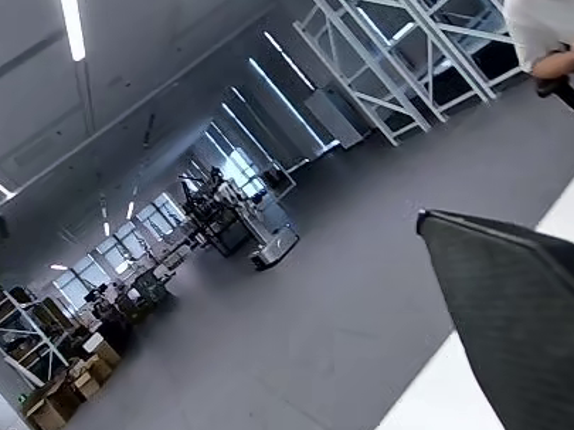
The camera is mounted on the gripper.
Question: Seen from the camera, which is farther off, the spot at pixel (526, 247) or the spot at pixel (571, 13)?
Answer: spot at pixel (571, 13)

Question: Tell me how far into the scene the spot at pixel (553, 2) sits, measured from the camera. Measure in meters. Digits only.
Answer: 1.203

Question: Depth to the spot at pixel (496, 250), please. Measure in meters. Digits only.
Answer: 0.073

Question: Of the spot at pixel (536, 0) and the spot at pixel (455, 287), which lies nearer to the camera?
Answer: spot at pixel (455, 287)

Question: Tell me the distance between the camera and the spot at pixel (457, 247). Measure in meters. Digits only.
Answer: 0.086

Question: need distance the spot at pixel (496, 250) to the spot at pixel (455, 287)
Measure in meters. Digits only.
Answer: 0.017

